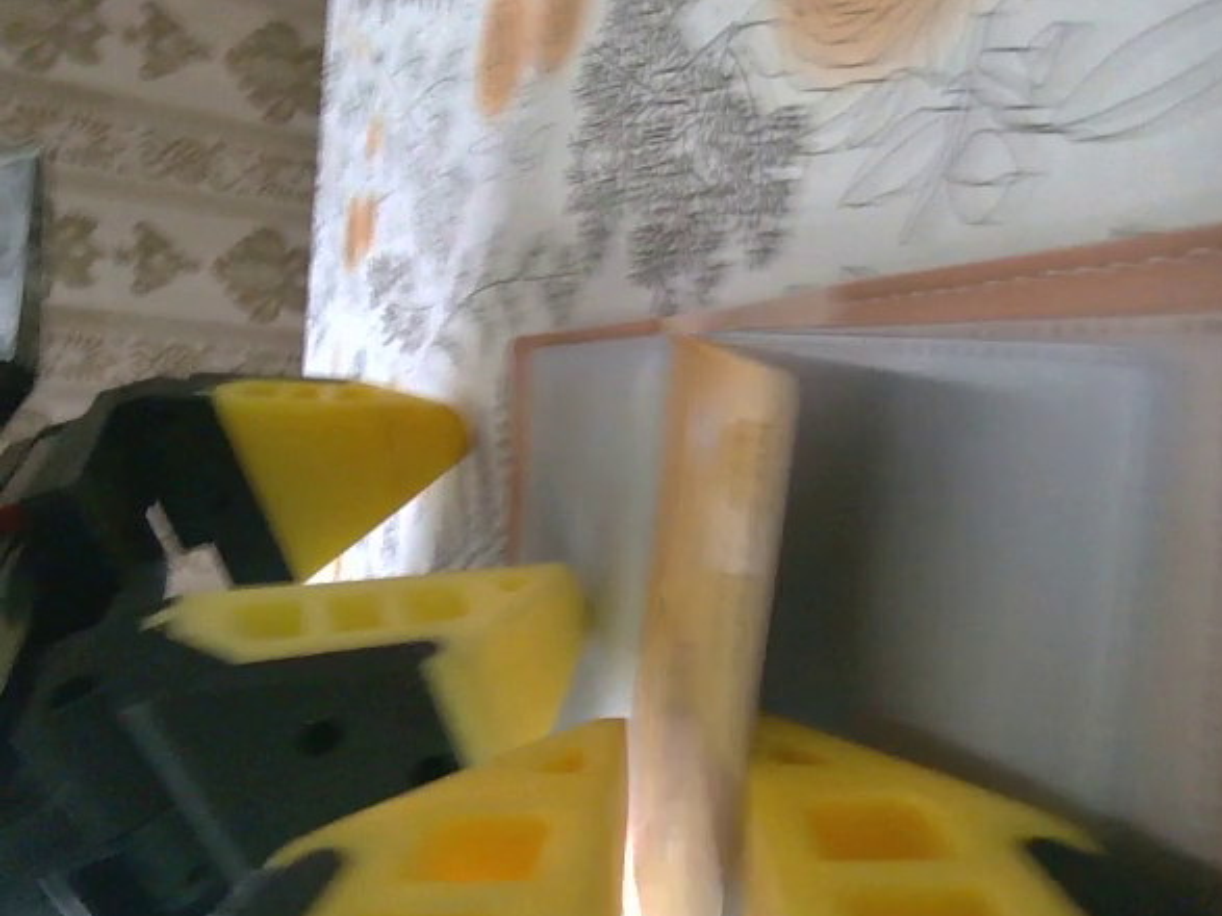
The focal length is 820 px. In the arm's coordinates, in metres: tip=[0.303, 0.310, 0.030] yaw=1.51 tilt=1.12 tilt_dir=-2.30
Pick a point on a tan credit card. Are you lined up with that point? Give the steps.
Tan credit card: pixel (729, 404)
Where the gripper would land, going straight down: (682, 756)
Error right in the image ≈ 0.010 m
Error up in the image ≈ 0.040 m
Image right, in the arm's axes = (cos(yaw), sin(yaw)) = (cos(1.51), sin(1.51)) = (0.061, 0.998)
Image up, in the arm's axes = (-sin(yaw), cos(yaw)) = (-0.998, 0.061)
Move = error right · image right + error up · image up = 0.010 · (0.061, 0.998) + 0.040 · (-0.998, 0.061) = (-0.039, 0.012) m
Target = tip + move = (0.303, 0.310) + (-0.039, 0.012) = (0.264, 0.322) m
Distance to move = √((-0.039)² + 0.012²) = 0.041 m
Lined up (within 0.02 m)? 0.041 ≥ 0.02, so no
